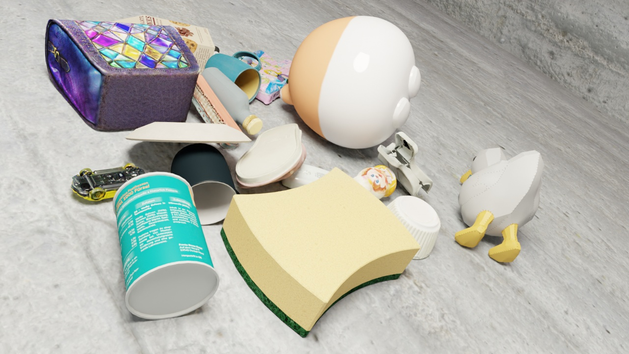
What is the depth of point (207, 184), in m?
0.628
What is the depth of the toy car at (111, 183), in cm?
62.9
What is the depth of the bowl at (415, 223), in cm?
79.4
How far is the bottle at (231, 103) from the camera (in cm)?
87.0
